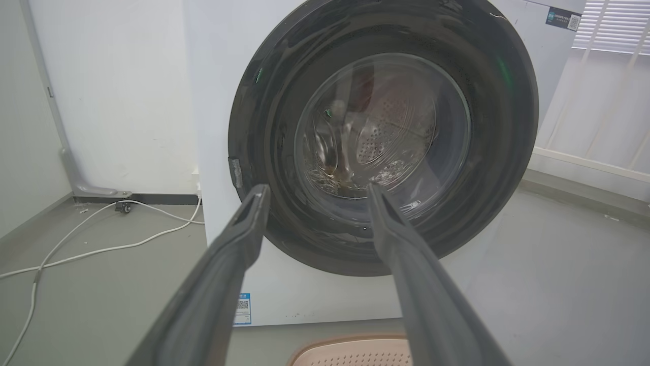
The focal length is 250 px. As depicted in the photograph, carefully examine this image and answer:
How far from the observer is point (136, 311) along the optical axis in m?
0.616

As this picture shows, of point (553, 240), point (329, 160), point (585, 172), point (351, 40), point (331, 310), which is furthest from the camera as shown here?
point (585, 172)

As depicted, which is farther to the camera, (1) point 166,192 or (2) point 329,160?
(1) point 166,192

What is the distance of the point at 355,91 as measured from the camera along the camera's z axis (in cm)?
41.3

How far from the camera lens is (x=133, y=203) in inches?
40.49

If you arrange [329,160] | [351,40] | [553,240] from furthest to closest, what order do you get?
[553,240] → [329,160] → [351,40]

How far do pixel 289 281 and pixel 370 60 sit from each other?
451 millimetres

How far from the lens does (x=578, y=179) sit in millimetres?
1313

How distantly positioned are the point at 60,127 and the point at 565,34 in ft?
4.734

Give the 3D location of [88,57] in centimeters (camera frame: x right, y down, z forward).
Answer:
(-78.0, -39.0, 77.5)

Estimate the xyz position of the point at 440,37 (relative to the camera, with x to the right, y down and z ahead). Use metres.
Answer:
(0.158, -0.189, 0.336)

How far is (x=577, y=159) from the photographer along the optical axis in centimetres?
128.2

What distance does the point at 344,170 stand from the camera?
49.8 cm

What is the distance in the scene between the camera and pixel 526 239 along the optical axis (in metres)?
1.015

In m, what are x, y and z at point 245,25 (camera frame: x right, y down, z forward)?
(-0.106, -0.202, 0.328)

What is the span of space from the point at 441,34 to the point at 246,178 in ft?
1.134

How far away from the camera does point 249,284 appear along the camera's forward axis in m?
0.516

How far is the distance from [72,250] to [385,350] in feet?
3.288

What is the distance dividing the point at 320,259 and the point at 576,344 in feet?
2.471

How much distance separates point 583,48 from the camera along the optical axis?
1.108 m

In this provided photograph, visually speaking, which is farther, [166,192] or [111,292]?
[166,192]

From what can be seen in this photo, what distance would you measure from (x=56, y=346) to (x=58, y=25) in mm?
922

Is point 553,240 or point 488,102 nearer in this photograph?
point 488,102
